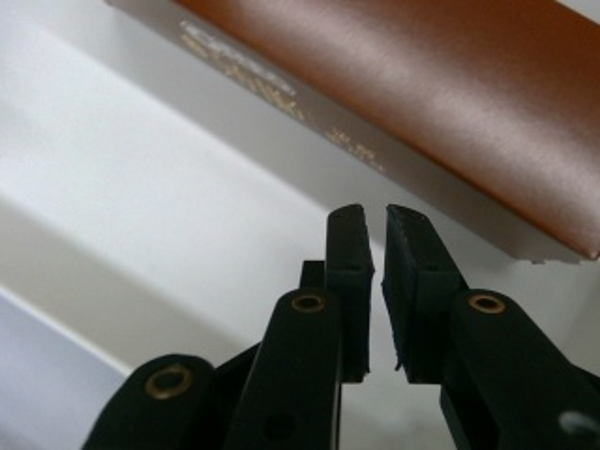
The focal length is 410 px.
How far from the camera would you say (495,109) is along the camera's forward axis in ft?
0.259

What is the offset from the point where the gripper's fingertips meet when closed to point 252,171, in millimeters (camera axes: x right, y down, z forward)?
(-37, -27, 45)

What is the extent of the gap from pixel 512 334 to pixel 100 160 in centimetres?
16.0

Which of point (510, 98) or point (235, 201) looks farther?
point (235, 201)

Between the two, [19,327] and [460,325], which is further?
[19,327]

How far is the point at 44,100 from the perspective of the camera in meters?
0.173

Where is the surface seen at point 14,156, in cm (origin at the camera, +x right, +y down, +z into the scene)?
(-11.3, -2.7, 17.4)

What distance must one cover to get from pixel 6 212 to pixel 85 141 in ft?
0.137

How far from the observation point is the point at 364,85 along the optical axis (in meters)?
0.085

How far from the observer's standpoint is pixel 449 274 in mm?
72

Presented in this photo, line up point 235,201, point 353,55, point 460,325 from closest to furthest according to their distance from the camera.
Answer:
point 460,325, point 353,55, point 235,201

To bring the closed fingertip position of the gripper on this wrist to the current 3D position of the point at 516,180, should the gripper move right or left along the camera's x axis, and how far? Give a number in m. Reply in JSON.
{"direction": "right", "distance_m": 0.023}

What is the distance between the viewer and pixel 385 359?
0.143 metres

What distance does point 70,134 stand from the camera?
0.170 metres

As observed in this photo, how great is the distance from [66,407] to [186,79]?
133 millimetres

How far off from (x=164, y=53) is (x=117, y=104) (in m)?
0.027

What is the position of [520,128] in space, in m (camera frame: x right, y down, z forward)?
(0.044, -0.019, 0.078)

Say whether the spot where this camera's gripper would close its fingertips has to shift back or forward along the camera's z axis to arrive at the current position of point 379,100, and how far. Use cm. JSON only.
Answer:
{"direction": "back", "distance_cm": 2.6}

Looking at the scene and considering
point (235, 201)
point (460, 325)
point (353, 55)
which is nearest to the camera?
point (460, 325)

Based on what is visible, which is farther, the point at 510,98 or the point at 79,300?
the point at 79,300

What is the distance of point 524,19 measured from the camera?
0.261 feet

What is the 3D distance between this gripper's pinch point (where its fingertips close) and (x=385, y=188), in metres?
0.042

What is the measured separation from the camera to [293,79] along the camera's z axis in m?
0.109

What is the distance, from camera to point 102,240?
0.164 m

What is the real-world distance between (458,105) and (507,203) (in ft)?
0.073

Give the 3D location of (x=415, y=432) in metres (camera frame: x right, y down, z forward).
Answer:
(0.041, 0.073, 0.139)

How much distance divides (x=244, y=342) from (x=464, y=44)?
0.392 ft
